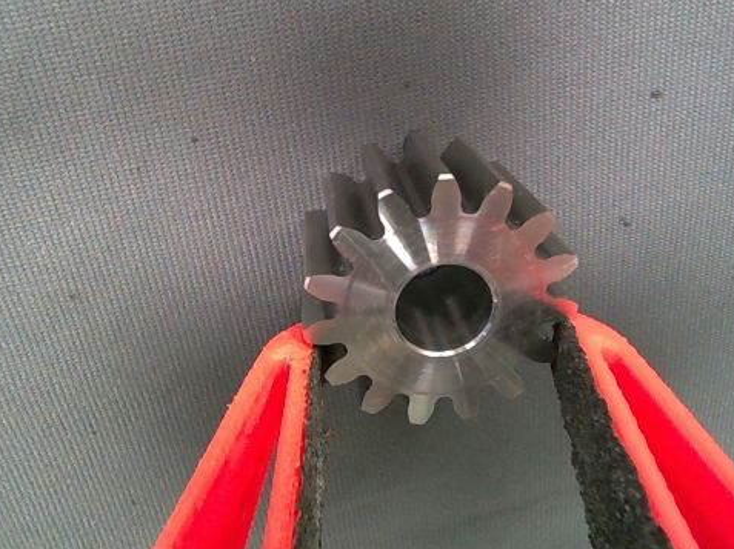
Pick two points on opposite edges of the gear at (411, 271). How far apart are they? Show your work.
Physical size ~ 3.8 cm
Endpoints: (326, 197), (517, 362)
Size in the image = sqrt((517 - 326)**2 + (362 - 197)**2) = 252 px
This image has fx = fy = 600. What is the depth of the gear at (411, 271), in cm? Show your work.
Distance from the camera = focal length * physical size / size in the image = 600 * 3.8 / 252 = 9.0 cm
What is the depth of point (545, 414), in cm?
13.4
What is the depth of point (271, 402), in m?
0.077
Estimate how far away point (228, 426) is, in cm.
7.1
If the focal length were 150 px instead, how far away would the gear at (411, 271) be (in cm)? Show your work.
Distance from the camera = focal length * physical size / size in the image = 150 * 3.8 / 252 = 2.3 cm
